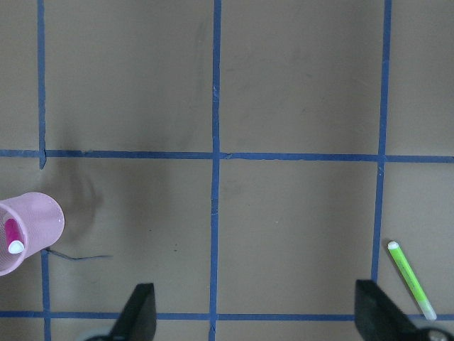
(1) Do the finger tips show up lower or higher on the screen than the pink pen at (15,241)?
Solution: lower
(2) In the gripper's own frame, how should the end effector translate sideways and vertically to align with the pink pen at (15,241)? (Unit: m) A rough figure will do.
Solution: 0.25 m to the left, 0.04 m down
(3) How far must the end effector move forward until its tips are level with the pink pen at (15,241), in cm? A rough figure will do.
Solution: 20 cm
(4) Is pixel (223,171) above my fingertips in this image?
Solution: yes
